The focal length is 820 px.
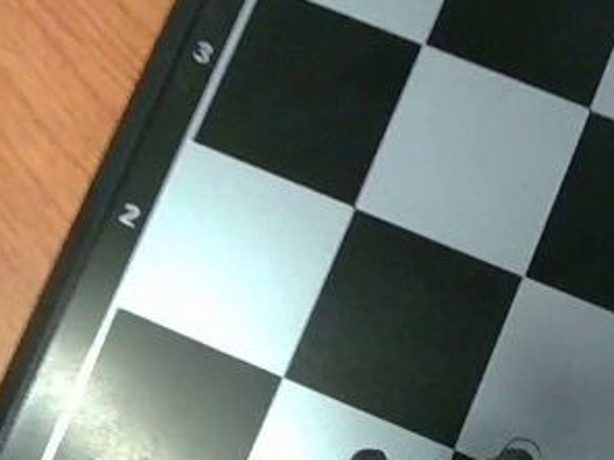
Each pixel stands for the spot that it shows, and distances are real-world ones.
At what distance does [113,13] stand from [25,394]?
7.6 cm

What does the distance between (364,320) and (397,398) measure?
0.015 m

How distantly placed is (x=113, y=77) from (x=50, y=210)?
0.029m

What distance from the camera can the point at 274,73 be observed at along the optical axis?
5.81 inches

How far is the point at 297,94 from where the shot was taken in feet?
0.480

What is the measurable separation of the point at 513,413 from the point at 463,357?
0.013 m

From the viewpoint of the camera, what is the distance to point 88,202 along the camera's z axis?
15.2cm

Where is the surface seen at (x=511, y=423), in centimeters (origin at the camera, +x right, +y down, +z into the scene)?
(3.5, 3.3, 13.5)

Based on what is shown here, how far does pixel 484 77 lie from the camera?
0.461 feet

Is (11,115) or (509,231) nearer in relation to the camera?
(509,231)

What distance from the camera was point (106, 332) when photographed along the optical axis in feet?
0.488

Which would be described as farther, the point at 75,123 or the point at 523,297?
the point at 75,123

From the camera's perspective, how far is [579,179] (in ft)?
0.446

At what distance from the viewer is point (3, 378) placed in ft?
0.498

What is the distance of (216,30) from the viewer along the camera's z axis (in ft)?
0.493

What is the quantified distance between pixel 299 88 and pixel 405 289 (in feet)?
0.133

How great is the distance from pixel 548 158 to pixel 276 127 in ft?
0.158

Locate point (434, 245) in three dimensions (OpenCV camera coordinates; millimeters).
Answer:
(22, 3, 140)

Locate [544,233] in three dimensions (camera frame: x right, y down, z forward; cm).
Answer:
(4.1, 0.1, 13.6)

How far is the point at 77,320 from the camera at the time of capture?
0.150 m

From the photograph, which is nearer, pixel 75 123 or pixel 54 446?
pixel 54 446
